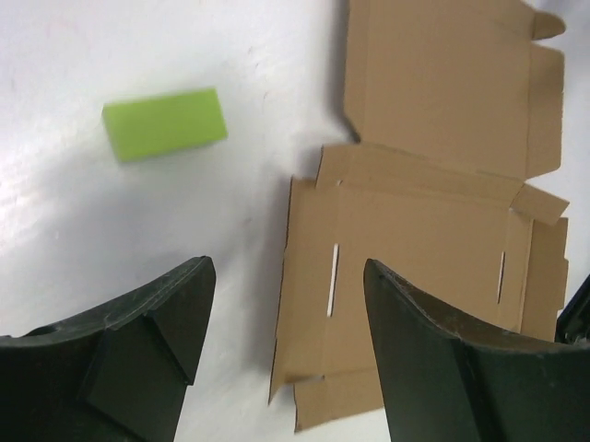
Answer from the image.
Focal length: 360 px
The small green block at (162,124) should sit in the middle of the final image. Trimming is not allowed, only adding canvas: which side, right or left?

left

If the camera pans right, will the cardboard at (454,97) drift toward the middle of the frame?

yes

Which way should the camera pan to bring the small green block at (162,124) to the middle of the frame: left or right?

left

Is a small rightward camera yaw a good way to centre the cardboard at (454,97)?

yes

